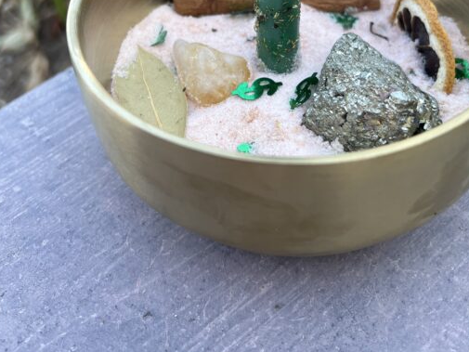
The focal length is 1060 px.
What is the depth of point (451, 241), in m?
0.27
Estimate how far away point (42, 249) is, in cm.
27.7
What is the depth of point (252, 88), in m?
0.28
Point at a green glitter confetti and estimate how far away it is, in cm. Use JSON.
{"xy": [256, 88], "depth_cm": 28.1}
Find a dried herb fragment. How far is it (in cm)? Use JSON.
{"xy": [152, 94], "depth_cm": 27.8}
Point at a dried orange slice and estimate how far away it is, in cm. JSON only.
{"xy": [426, 36], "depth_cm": 28.6}
